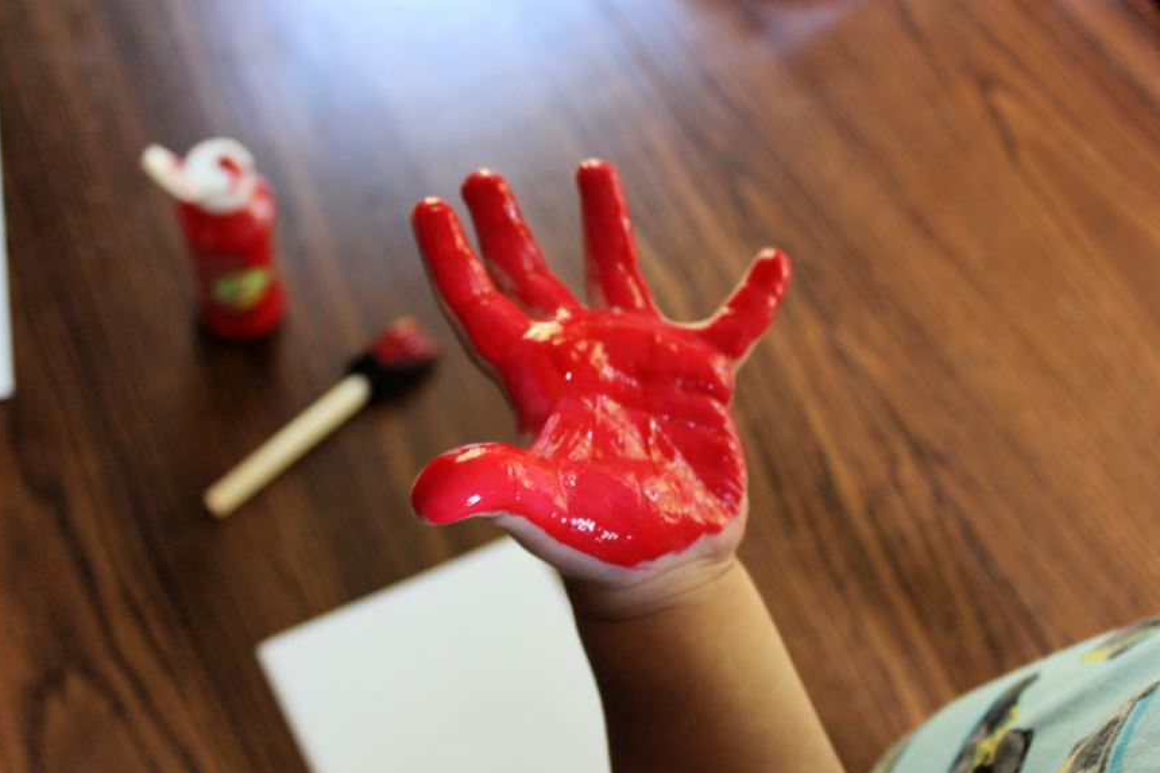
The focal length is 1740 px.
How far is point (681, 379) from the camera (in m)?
0.652
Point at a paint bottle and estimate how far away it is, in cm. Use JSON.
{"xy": [224, 235], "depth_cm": 81.3}
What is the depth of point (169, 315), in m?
0.860
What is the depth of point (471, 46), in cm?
97.3
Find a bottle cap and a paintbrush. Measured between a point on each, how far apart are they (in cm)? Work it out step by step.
Bottle cap: at (205, 174), depth ≈ 80.3 cm
Paintbrush: at (331, 412), depth ≈ 82.6 cm
Difference across the image ≈ 12.3 cm
Depth difference = 82.6 - 80.3 = 2.3 cm
Distance = √(difference across the image² + depth difference²) = √(12.3² + 2.3²) = 12.5 cm
